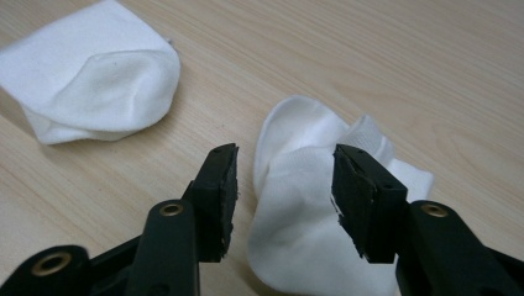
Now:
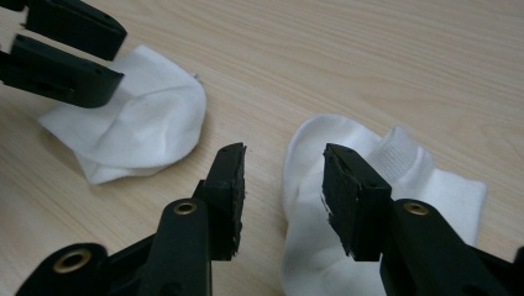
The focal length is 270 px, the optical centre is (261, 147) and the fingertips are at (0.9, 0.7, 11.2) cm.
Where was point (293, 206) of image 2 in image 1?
[263, 183]
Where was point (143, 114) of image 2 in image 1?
[111, 73]
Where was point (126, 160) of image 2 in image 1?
[88, 122]
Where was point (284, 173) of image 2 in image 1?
[257, 151]
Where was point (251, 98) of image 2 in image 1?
[226, 73]
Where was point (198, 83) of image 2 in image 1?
[172, 49]
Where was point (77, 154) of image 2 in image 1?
[26, 109]
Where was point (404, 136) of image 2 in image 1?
[372, 125]
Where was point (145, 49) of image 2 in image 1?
[114, 4]
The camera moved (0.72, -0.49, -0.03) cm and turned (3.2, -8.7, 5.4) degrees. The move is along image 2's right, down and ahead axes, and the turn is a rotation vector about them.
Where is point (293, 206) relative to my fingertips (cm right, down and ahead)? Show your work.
Same point in image 1: (263, 183)
Lens distortion: small
Corrected for the turn = (263, 183) rotated by (-3.2, 8.7, -5.4) degrees = (309, 197)
Shift in x = 309 − 293 = 16 px
Pixels from centre = 309 − 261 = 48 px
Depth = (focal length × move right − pixels from centre × move ahead) ÷ shift = (270 × 0.72 − 48 × (-0.03)) ÷ 16 = (194.4 − (-1.44)) ÷ 16 = 195.84 ÷ 16 = 12.2 cm
Right of the camera = (x − centre x) × depth ÷ focal length = (293 − 261) × 12.2 ÷ 270 = 1.4 cm
Down from the camera = (y − centre y) × depth ÷ focal length = (206 − 147) × 12.2 ÷ 270 = 2.7 cm
Offset = (right, down, depth) − fingertips = (1.4, 2.7, 12.2) − (0.9, 0.7, 11.2) = (0.5, 2.0, 1.0) cm
If I closed now, would that point be between the fingertips? no
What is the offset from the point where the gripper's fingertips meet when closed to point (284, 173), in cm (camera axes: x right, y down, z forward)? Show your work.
Same point in image 1: (257, 151)
Lens distortion: small
Corrected for the turn = (257, 151) rotated by (-3.2, 8.7, -5.4) degrees = (299, 165)
Shift in x = 299 − 284 = 15 px
Pixels from centre = 299 − 261 = 38 px
Depth = (focal length × move right − pixels from centre × move ahead) ÷ shift = (270 × 0.72 − 38 × (-0.03)) ÷ 15 = (194.4 − (-1.14)) ÷ 15 = 195.54 ÷ 15 = 13.0 cm
Right of the camera = (x − centre x) × depth ÷ focal length = (284 − 261) × 13.0 ÷ 270 = 1.1 cm
Down from the camera = (y − centre y) × depth ÷ focal length = (173 − 147) × 13.0 ÷ 270 = 1.3 cm
Offset = (right, down, depth) − fingertips = (1.1, 1.3, 13.0) − (0.9, 0.7, 11.2) = (0.2, 0.6, 1.8) cm
If I closed now, would that point be between the fingertips? maybe
